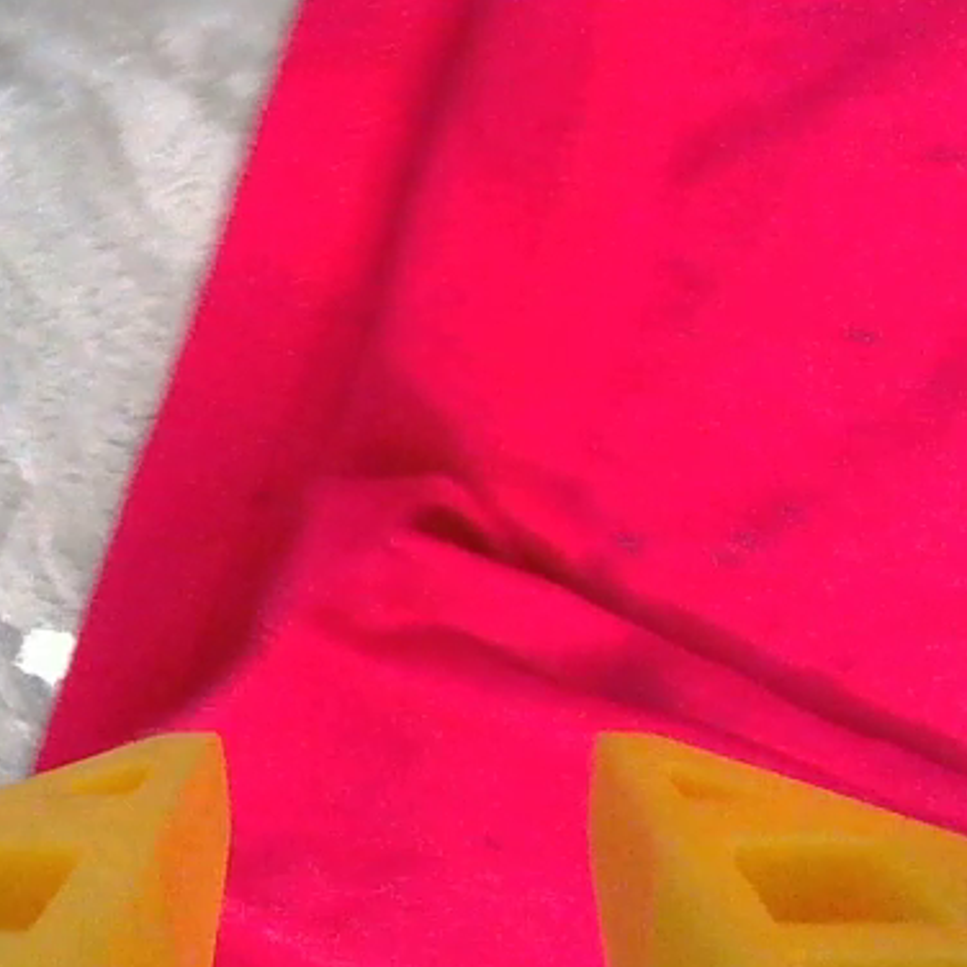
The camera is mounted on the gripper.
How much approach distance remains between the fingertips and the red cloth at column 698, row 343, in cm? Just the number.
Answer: 9.5
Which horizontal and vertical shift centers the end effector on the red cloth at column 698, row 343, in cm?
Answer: 5.1 right and 0.7 up
